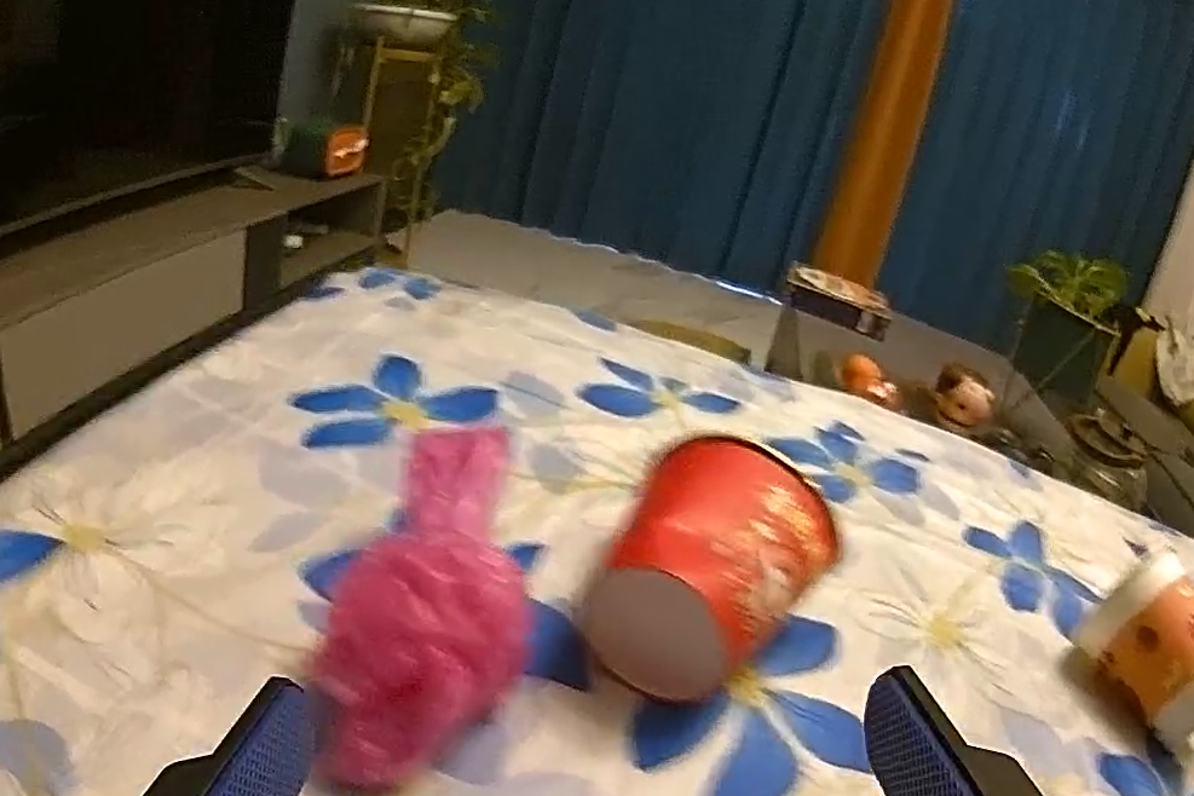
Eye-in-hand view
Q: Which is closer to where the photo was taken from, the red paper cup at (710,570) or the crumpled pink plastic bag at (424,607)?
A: crumpled pink plastic bag
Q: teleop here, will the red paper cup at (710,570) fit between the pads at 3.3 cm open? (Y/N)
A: N
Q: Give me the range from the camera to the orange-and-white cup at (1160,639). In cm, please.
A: 25.2
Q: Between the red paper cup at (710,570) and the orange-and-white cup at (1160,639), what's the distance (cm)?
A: 22.6
